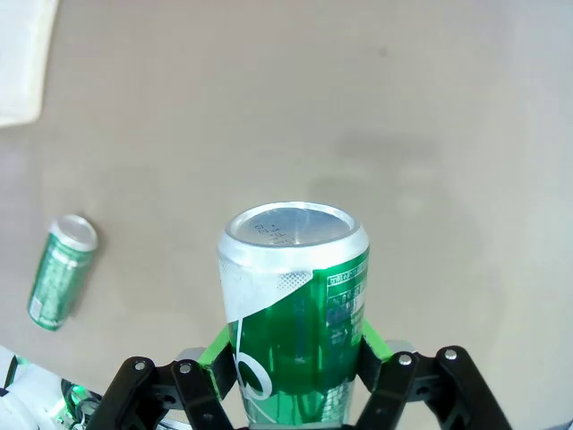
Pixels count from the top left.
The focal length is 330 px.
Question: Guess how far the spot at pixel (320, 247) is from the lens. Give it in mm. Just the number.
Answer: 90

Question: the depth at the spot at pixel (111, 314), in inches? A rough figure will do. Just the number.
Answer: 12

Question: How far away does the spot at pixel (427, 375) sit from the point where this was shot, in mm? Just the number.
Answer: 94

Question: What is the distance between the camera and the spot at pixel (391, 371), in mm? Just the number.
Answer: 94

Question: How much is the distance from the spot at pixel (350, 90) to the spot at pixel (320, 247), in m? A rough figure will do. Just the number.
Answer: 0.20

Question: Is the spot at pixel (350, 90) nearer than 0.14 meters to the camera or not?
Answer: Nope.

